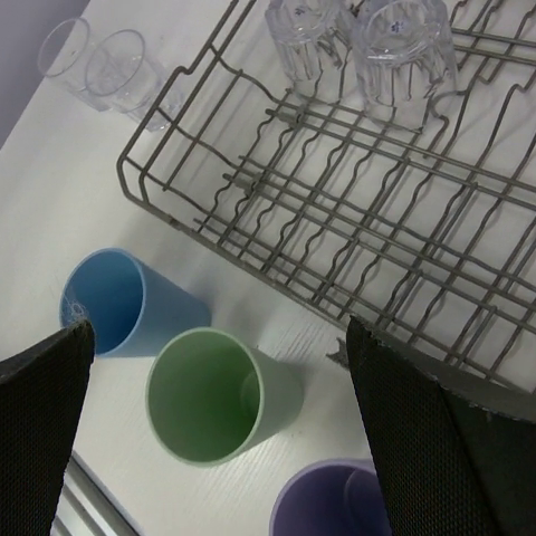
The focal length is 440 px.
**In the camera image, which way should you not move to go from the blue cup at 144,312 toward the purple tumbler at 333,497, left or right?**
left

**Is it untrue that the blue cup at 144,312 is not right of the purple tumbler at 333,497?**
no

